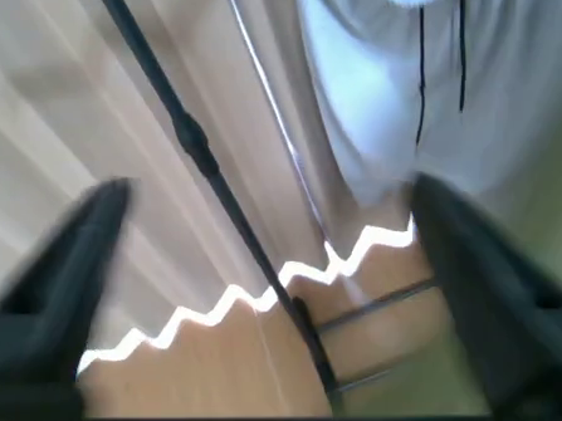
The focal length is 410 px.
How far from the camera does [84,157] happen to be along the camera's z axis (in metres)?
0.708

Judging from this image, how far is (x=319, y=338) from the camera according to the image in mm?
1111

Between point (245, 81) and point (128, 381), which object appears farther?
point (128, 381)

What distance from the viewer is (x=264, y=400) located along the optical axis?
3.456 ft

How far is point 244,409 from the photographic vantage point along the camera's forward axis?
1053 millimetres

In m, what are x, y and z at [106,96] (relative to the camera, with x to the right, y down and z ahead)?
(-0.279, -0.183, 0.627)

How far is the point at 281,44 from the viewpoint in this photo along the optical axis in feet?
2.119

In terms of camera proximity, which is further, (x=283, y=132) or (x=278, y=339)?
(x=278, y=339)

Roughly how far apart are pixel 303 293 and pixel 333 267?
11.5 cm

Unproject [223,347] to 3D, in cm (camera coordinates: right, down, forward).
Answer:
(-16.7, 39.0, 116.3)

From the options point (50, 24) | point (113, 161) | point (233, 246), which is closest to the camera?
point (50, 24)

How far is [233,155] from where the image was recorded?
2.654ft

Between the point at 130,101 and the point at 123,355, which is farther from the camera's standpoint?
the point at 123,355

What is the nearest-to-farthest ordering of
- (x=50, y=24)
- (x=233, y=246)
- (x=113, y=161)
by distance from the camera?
(x=50, y=24)
(x=113, y=161)
(x=233, y=246)

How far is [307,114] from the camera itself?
2.476 feet

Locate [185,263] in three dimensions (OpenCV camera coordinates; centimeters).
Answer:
(-24.2, 13.2, 101.9)

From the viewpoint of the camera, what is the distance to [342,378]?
104.2 cm

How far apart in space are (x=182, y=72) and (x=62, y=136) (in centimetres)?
23.6

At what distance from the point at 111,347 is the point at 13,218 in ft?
2.024

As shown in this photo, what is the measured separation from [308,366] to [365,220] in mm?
404

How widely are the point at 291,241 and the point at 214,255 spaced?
7.80 inches

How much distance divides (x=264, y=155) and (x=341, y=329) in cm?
54.9

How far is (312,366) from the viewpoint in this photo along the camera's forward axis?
107.3 cm
